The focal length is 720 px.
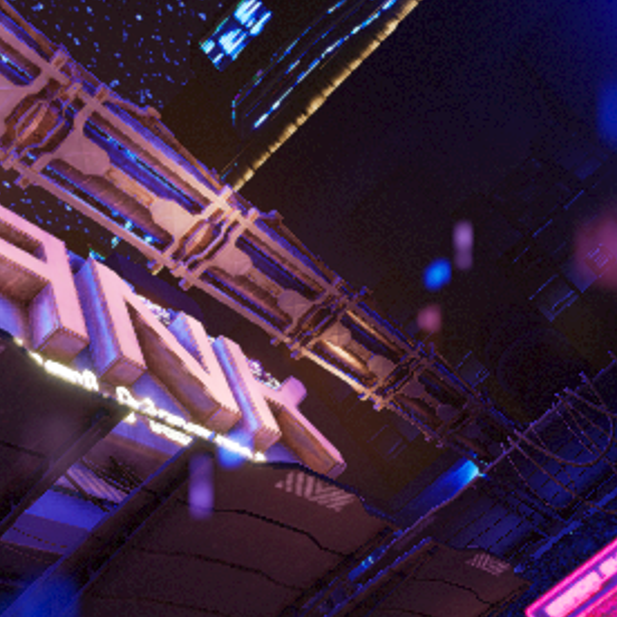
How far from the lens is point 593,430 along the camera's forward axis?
1714 centimetres

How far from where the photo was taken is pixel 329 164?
80.1 meters

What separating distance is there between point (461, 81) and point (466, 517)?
67486 millimetres

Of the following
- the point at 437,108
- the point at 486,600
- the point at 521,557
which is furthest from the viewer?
the point at 437,108

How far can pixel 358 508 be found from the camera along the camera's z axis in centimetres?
939

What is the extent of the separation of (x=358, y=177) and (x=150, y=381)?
6707 centimetres

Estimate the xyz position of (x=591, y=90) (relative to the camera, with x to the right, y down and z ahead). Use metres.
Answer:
(30.02, -22.76, 74.97)

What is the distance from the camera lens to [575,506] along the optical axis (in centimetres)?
1861

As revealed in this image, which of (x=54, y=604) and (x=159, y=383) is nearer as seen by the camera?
(x=54, y=604)

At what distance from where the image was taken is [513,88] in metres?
79.5

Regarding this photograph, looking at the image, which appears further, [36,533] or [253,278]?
[253,278]

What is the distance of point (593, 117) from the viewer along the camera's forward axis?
74913 mm

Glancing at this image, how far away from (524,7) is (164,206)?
224 ft

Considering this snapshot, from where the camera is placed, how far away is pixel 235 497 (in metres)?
8.30

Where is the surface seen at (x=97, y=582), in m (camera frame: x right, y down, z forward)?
(-2.28, 3.02, 7.83)

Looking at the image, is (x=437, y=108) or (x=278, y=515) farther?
(x=437, y=108)

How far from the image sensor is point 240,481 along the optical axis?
8.12m

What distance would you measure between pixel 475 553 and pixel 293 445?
727cm

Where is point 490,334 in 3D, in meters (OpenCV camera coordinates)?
(17.75, 2.60, 67.79)

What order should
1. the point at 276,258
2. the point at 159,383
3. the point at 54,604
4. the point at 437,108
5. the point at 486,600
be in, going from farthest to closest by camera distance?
the point at 437,108 > the point at 276,258 > the point at 159,383 > the point at 486,600 > the point at 54,604

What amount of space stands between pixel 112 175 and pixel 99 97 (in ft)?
6.44

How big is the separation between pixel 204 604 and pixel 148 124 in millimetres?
13155

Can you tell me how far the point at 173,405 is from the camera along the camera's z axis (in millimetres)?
15070
